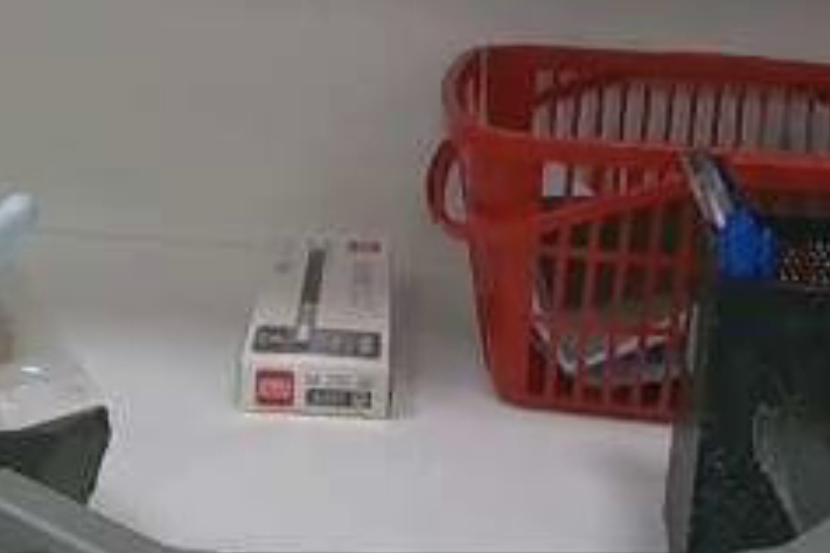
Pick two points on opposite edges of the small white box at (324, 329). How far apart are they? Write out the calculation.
Real size ~ 5.9 cm
Edges: (246, 329), (393, 329)
Apparent size = 393 - 246 = 147 px
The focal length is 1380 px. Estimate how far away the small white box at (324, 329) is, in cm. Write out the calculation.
Distance from the camera = focal length * real size / apparent size = 1380 * 5.9 / 147 = 55.4 cm
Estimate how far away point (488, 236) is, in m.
0.508
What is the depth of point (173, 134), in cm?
69.2
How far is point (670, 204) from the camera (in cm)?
49.3
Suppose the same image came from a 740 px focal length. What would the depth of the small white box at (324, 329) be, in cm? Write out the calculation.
Distance from the camera = focal length * real size / apparent size = 740 * 5.9 / 147 = 29.7 cm
